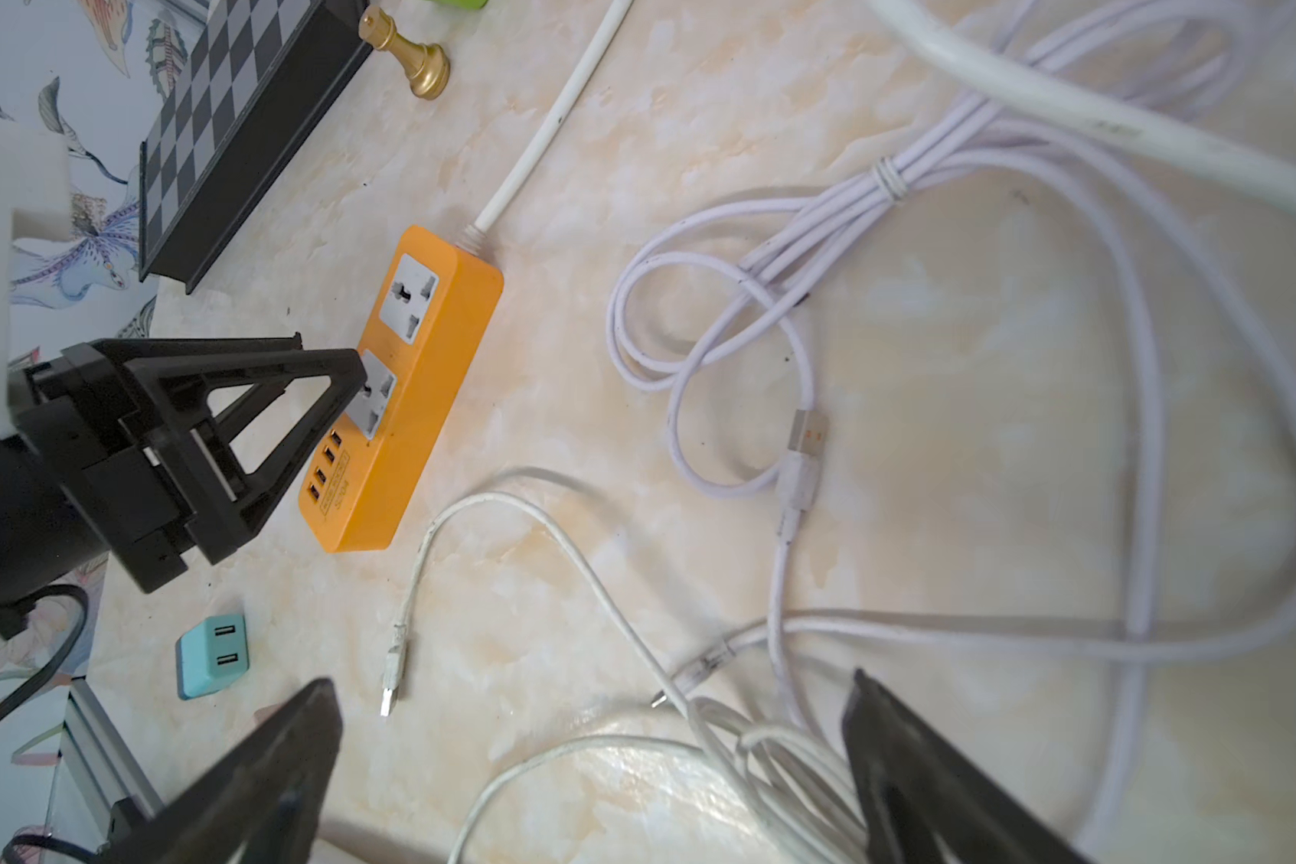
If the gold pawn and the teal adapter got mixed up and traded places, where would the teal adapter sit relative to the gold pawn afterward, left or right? right
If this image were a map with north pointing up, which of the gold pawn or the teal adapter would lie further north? the gold pawn
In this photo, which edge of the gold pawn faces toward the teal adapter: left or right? left
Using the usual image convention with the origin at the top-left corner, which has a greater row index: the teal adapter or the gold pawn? the teal adapter
